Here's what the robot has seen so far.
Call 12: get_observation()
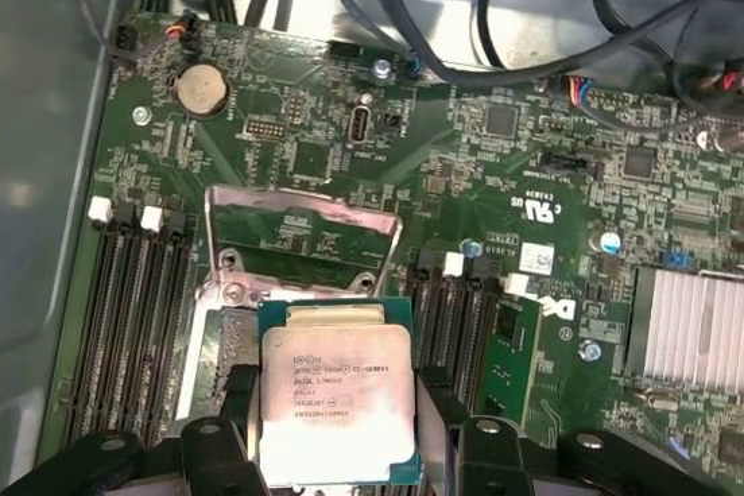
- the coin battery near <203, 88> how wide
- about 2.3 cm
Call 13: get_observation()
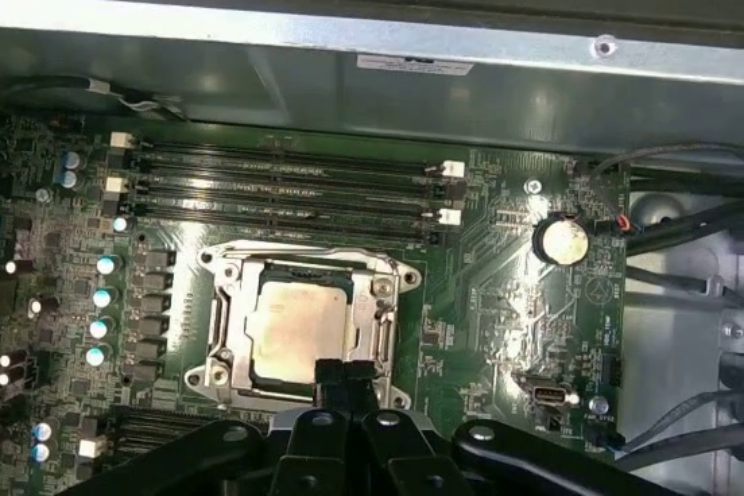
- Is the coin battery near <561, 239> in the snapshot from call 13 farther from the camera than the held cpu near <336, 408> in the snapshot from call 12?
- yes
